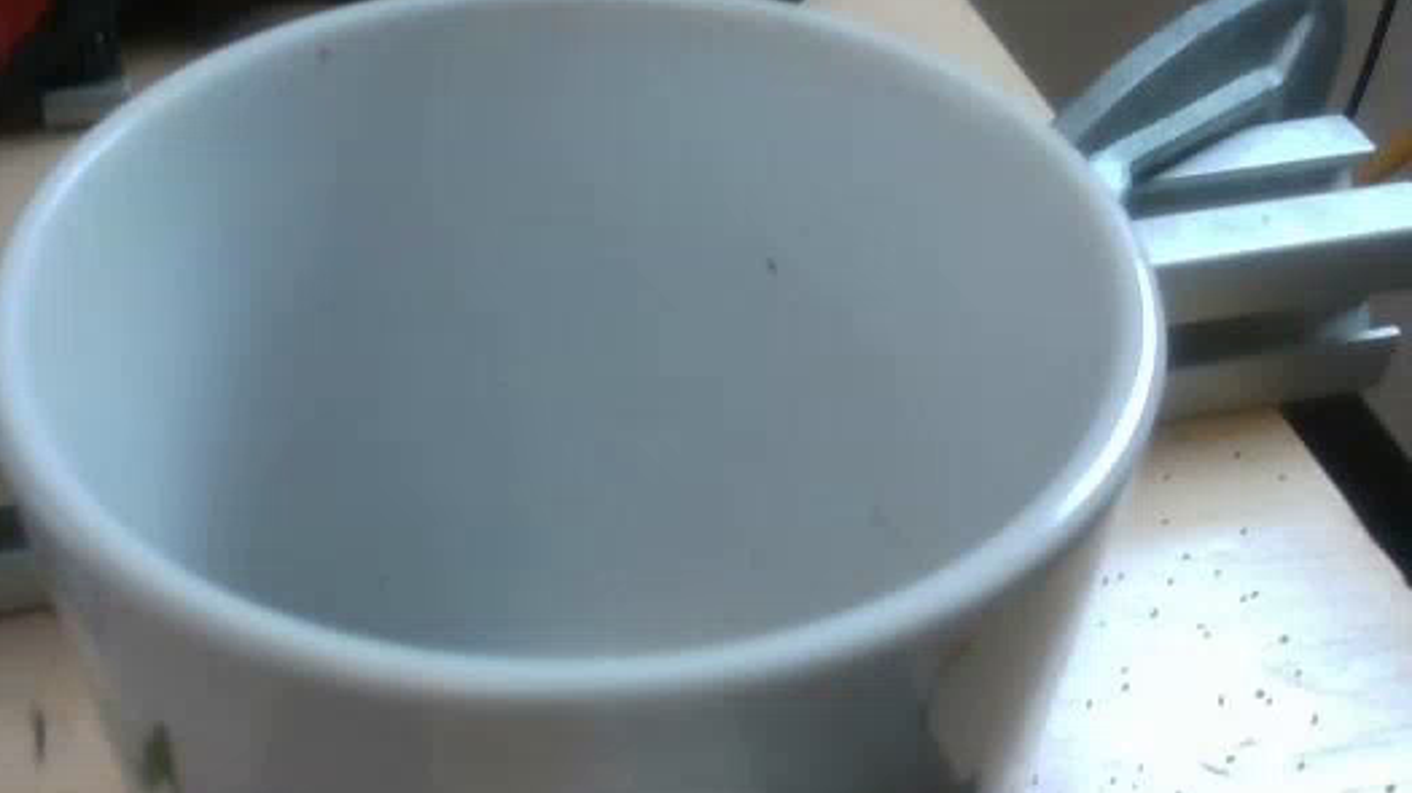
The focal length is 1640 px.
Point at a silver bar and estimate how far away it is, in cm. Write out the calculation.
Pixel: (1332, 248)
Endpoints: (1272, 199), (1287, 311)
Apparent size = √((1287 − 1272)² + (311 − 199)²) = 113 px
Physical size ≈ 1.6 cm
Depth = focal length × physical size / apparent size = 1640 × 1.6 / 113 = 23.2 cm
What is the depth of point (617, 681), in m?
0.090
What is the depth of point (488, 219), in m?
0.141
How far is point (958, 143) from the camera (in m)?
0.125
